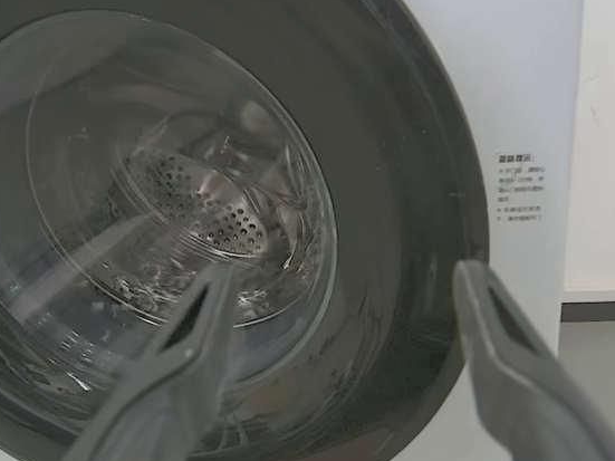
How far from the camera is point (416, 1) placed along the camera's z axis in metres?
0.323

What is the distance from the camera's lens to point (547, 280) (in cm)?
37.3

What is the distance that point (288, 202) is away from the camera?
418 mm

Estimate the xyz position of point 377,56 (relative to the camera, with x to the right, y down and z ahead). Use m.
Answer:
(0.037, -0.092, 0.292)

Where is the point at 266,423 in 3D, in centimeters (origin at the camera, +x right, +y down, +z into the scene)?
(-3.4, 15.5, 44.3)

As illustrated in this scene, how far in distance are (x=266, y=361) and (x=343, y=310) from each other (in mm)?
96

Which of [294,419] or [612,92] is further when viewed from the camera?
[612,92]

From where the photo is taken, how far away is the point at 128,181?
0.450m

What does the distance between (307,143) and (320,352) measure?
161 millimetres

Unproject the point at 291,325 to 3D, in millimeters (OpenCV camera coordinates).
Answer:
(-13, 75, 435)

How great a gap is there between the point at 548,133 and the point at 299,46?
16.2cm

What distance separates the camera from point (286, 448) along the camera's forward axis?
436mm

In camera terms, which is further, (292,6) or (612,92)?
(612,92)

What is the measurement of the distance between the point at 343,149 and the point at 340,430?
215mm

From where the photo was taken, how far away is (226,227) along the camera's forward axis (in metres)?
0.454

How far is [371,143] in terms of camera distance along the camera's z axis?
0.323 m

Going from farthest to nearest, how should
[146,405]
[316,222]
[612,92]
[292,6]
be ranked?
[612,92], [316,222], [292,6], [146,405]

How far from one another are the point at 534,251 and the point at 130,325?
0.345 meters

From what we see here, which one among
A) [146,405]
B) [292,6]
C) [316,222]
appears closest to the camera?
[146,405]

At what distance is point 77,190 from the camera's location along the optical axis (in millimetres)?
460

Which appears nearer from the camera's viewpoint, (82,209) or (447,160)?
(447,160)

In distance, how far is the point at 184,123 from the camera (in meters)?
0.412
